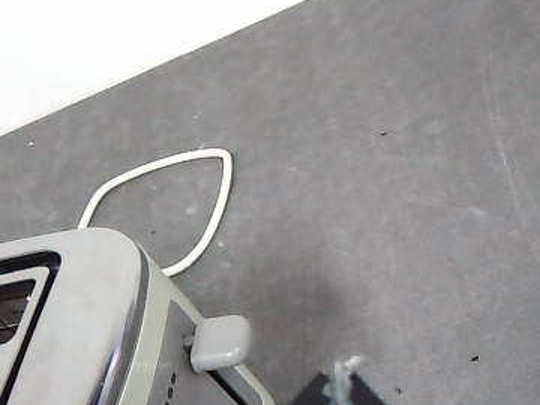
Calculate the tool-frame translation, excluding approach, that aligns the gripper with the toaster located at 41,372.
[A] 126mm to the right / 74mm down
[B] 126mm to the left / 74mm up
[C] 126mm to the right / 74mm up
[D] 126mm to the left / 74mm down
[D]
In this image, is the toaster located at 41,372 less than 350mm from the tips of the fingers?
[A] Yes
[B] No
[A]
